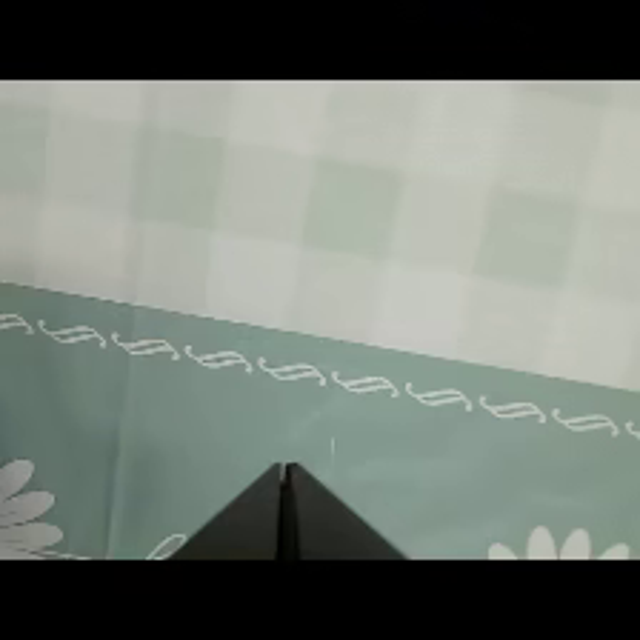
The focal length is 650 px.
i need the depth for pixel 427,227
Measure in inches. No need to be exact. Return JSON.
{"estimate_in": 12}
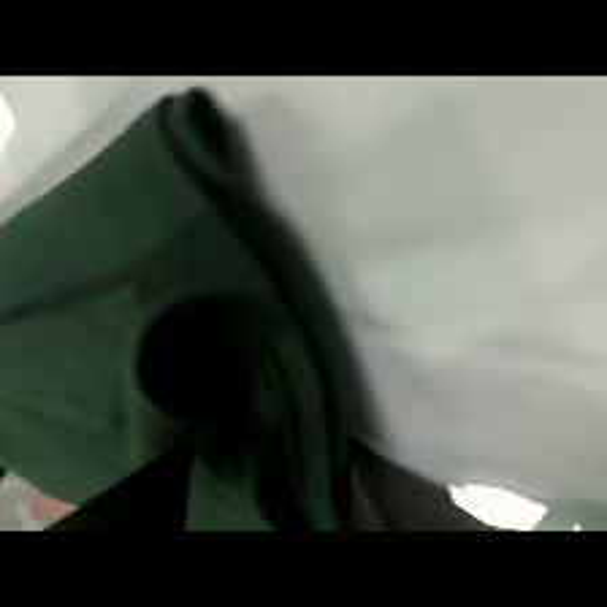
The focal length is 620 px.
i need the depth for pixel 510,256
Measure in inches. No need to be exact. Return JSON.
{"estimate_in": 5}
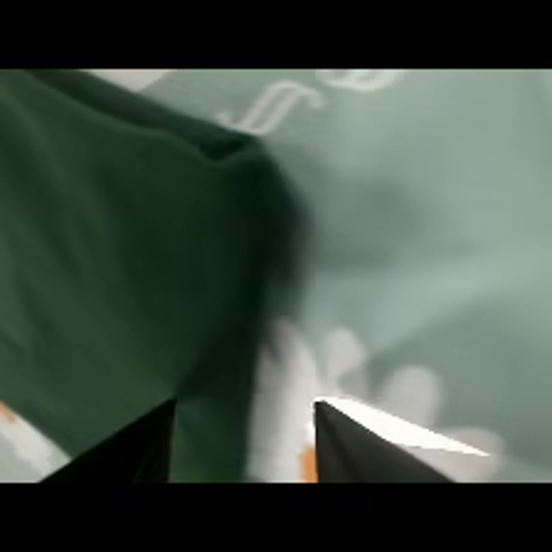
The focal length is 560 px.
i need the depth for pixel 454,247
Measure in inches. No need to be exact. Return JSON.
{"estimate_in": 5}
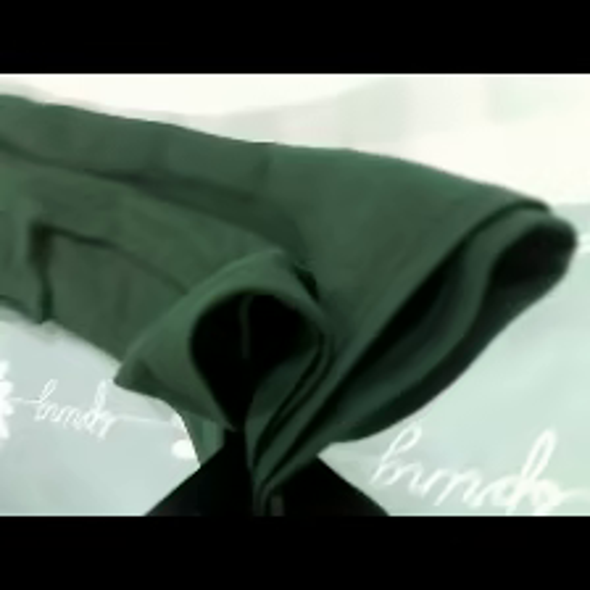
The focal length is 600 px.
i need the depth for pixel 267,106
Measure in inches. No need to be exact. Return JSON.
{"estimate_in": 14}
